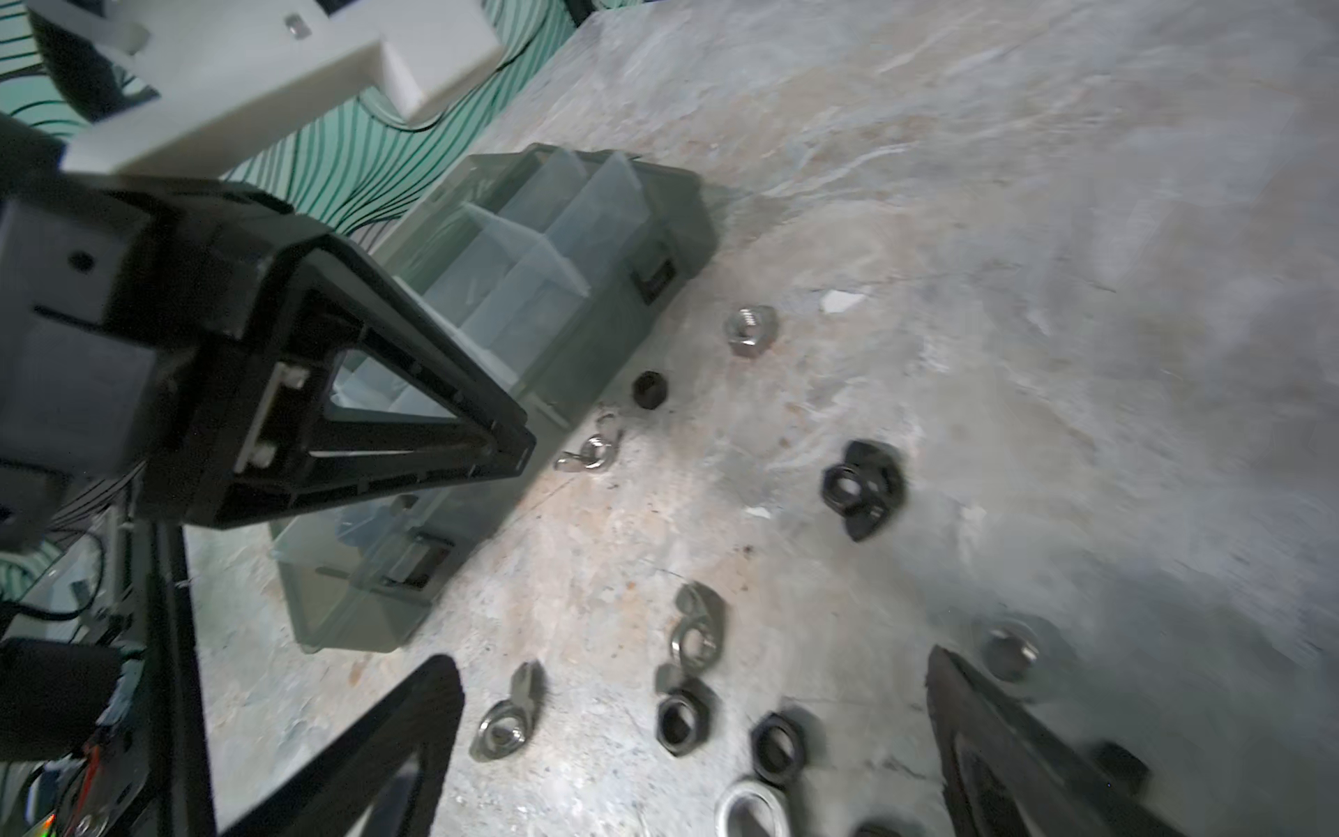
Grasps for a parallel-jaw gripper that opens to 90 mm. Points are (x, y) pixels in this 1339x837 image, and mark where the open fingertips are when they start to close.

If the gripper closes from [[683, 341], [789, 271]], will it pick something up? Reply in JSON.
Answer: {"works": false, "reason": "misses"}

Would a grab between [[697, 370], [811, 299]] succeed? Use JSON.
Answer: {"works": true}

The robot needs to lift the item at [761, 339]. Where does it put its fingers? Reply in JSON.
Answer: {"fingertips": [[748, 370], [754, 305]]}

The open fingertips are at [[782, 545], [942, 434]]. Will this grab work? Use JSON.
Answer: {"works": false, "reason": "slips"}

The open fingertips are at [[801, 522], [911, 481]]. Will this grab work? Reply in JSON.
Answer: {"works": false, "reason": "slips"}

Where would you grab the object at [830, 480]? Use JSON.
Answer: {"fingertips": [[785, 446], [960, 547]]}

